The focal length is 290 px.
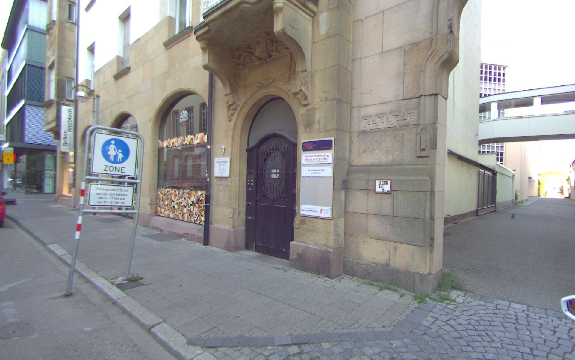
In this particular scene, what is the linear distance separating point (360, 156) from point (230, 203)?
2972 millimetres

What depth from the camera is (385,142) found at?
436 centimetres

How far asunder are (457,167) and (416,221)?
331 inches

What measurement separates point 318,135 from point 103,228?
706cm

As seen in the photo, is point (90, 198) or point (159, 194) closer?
point (90, 198)

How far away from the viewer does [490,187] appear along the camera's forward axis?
1716cm

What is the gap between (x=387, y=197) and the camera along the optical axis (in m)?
4.21

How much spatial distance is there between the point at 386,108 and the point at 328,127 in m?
0.90

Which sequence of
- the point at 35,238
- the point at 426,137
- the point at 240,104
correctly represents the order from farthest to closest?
the point at 35,238, the point at 240,104, the point at 426,137

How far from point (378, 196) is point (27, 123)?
32.1m

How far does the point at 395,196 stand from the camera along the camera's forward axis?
13.5 ft

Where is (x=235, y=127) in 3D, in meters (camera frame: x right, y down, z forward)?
(-1.14, -1.10, 6.23)

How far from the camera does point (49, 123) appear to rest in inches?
603

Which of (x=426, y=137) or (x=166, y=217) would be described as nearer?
(x=426, y=137)

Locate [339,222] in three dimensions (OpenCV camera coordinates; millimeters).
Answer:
(792, 614, 4671)

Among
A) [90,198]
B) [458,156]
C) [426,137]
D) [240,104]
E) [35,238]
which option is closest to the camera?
[426,137]

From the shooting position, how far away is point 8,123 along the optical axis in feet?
111

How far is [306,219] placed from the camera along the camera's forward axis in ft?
15.8

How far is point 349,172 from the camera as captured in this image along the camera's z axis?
467 cm

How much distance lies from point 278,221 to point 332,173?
5.52 feet

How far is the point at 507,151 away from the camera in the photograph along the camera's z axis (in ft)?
107

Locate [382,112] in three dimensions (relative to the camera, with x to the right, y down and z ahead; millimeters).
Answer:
(1385, -1000, 4378)
